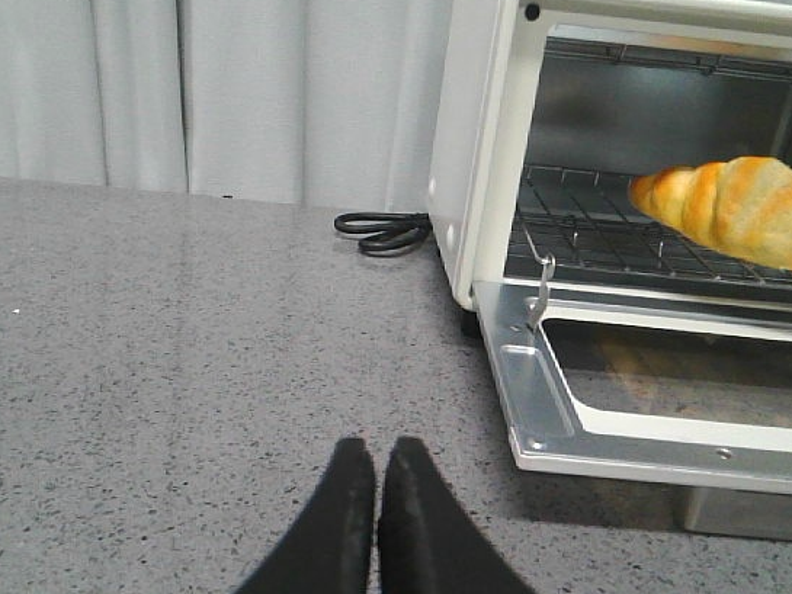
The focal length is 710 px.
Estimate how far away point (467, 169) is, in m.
0.407
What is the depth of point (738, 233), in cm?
38.0
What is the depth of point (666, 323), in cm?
39.5
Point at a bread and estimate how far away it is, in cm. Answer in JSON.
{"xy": [752, 209], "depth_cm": 37.7}
